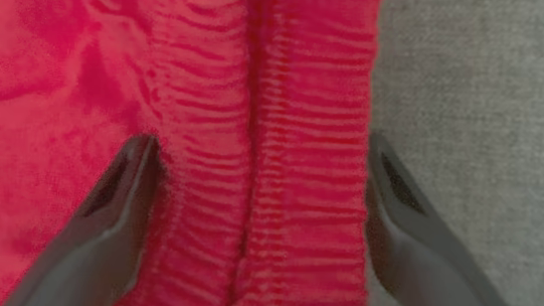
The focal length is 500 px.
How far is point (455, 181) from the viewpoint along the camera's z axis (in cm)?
9.3

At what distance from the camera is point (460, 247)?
77 mm

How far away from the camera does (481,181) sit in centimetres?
9.2

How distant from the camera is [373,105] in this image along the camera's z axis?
94 mm

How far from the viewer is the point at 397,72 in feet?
0.301

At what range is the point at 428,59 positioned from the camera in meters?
0.090

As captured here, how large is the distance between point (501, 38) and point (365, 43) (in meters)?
0.025

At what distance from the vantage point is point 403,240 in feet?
0.256

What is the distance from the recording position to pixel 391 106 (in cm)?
9.3

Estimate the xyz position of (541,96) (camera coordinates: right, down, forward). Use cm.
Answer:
(4.8, -1.0, 8.7)

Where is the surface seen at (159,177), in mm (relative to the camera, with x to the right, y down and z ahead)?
(-22, 5, 95)

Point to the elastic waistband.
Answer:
(273, 66)
